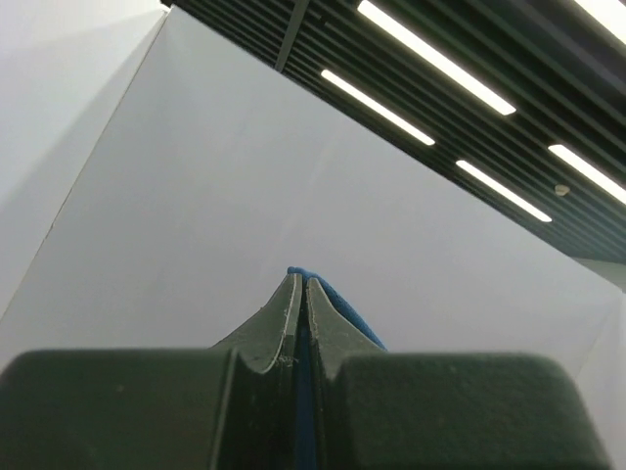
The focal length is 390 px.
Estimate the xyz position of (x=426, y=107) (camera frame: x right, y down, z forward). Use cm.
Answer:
(102.5, -110.5, 321.8)

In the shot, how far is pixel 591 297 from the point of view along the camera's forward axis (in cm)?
94.6

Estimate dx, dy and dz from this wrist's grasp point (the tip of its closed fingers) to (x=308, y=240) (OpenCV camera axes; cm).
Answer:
(0.8, -1.4, 64.4)

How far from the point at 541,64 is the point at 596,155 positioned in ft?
3.202

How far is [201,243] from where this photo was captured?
750 millimetres

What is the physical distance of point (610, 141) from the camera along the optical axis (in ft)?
9.089

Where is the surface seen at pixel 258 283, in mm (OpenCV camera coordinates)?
(-94, 91, 777)

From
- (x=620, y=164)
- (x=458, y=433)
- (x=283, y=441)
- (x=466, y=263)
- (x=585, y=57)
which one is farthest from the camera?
(x=620, y=164)

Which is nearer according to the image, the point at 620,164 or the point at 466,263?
the point at 466,263

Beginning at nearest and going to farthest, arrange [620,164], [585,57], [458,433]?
[458,433], [585,57], [620,164]

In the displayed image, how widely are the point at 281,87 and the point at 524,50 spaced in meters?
2.419

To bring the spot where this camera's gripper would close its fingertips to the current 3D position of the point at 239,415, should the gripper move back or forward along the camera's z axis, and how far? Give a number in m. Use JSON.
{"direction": "back", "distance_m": 0.111}

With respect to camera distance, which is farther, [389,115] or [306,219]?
[389,115]

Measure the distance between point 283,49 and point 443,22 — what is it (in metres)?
1.247

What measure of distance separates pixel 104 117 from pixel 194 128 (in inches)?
6.29

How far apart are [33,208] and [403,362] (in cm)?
74.4

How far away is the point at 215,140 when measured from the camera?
0.744m

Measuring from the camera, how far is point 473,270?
87.5 centimetres

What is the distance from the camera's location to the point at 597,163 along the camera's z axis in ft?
9.853

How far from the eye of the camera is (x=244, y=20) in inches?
118.46

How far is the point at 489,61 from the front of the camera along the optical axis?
2570mm

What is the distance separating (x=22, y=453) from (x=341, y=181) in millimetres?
790

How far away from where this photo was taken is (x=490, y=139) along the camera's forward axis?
127.26 inches

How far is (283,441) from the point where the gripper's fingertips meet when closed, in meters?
0.086

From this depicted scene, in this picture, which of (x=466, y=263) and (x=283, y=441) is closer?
(x=283, y=441)

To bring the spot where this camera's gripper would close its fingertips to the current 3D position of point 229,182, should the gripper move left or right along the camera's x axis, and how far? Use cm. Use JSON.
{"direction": "left", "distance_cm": 14.8}

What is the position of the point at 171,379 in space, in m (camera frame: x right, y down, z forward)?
(-0.011, 0.012, 0.032)
